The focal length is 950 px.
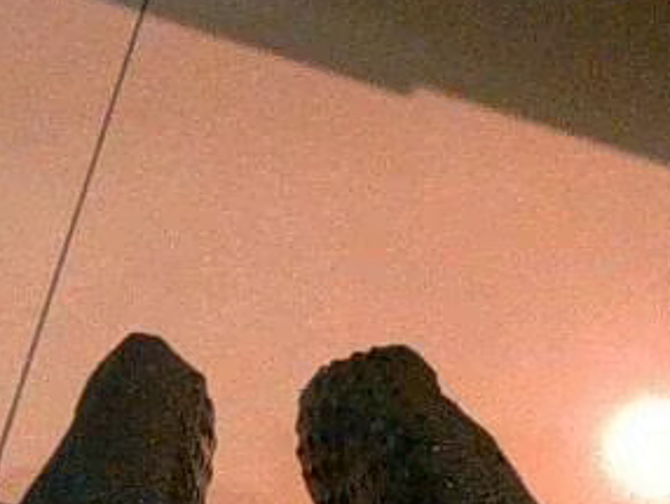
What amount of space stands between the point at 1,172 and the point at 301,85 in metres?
0.239

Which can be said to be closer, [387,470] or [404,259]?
[387,470]

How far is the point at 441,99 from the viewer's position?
76.2 centimetres

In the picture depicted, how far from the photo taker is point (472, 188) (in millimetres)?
754

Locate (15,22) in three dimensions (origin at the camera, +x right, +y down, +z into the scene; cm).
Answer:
(-24.4, -17.6, 70.0)

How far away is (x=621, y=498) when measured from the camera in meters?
0.736

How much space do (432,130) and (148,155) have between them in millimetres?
222

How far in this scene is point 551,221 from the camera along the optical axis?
76.4cm

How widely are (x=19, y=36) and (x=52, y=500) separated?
2.273 ft

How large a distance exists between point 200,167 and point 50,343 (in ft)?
0.569

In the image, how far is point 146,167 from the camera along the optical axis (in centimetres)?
70.0

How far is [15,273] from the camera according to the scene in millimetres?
661

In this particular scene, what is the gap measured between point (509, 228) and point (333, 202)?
139 mm

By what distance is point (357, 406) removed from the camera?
9.2 cm

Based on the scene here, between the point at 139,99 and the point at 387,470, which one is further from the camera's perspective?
the point at 139,99

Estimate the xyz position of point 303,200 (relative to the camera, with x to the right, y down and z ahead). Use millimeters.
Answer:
(-26, -39, 722)

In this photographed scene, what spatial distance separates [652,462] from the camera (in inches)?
29.38

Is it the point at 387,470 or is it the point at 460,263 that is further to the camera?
the point at 460,263

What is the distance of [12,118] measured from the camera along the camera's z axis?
0.686 metres

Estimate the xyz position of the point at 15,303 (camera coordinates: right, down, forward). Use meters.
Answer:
(-0.232, 0.037, 0.656)

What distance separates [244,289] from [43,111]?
0.203 m
